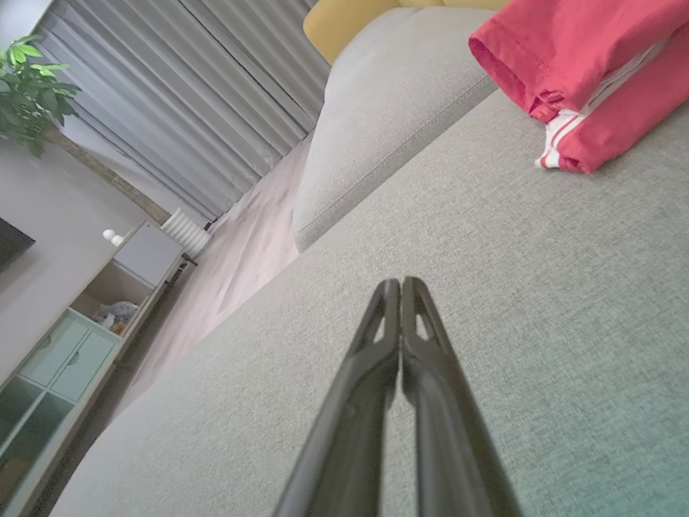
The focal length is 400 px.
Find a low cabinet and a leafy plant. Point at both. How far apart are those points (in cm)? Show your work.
Low cabinet: at (66, 355), depth ~ 190.9 cm
Leafy plant: at (9, 89), depth ~ 244.4 cm
Gap across the image ~ 179.5 cm
Depth gap = 244.4 - 190.9 = 53.5 cm
Straight-line distance = sqrt(gap across the image**2 + depth gap**2) = sqrt(179.5**2 + 53.5**2) = 187.3 cm
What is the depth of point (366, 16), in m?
2.50
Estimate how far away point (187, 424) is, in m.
0.34
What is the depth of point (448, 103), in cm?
58.3
